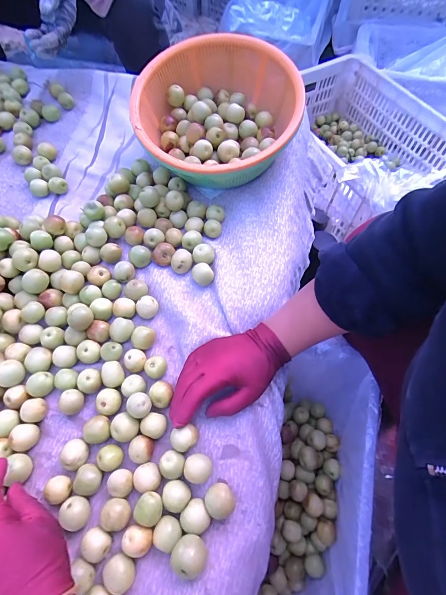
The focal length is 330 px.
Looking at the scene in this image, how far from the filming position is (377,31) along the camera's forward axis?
139.0cm

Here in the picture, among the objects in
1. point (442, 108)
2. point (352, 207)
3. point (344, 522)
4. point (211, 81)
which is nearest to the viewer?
point (344, 522)

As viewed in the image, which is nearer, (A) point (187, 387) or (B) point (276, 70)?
(A) point (187, 387)

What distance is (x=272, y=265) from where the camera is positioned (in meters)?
0.460

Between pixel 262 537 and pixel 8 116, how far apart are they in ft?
2.617

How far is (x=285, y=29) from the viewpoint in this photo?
1.235 metres

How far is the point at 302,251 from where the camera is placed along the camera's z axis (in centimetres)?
51.5

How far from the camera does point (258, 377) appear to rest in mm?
372

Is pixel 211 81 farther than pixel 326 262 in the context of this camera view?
Yes

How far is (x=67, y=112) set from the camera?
2.160ft

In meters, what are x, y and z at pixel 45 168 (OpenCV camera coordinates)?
(-0.309, -0.225, 0.568)

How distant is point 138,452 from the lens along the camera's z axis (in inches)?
14.25

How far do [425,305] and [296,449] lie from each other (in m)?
0.377

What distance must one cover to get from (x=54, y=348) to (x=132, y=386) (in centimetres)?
12.3

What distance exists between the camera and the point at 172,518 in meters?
0.337

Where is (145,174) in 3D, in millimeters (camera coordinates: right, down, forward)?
(-129, -205, 547)

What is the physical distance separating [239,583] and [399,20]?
1955mm

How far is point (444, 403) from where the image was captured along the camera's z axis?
0.676 ft

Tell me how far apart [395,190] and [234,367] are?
54.1cm

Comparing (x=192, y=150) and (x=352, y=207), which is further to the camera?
(x=352, y=207)

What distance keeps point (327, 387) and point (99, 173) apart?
0.566 metres

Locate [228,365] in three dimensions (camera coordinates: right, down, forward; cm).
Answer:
(0.7, 7.6, 36.8)

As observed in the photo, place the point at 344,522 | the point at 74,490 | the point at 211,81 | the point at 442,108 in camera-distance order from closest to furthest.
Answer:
the point at 74,490
the point at 344,522
the point at 211,81
the point at 442,108
